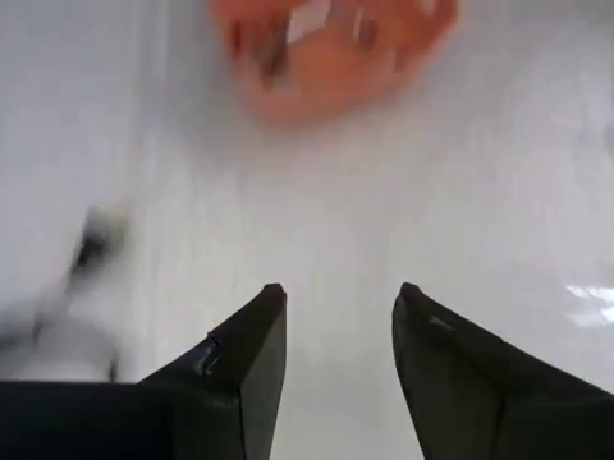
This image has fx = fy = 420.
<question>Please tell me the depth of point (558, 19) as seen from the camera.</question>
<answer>356 millimetres.</answer>
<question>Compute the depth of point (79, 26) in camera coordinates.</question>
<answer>315 millimetres.</answer>
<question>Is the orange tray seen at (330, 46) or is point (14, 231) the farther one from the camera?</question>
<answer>The orange tray seen at (330, 46).</answer>
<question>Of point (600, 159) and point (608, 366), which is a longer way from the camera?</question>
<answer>Point (600, 159).</answer>
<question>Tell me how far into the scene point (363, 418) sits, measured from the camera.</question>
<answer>236 millimetres.</answer>
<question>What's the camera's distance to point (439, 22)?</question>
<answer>282 millimetres.</answer>
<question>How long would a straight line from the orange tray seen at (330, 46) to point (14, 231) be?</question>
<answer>254 millimetres.</answer>
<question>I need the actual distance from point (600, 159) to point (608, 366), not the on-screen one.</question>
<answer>148 millimetres.</answer>
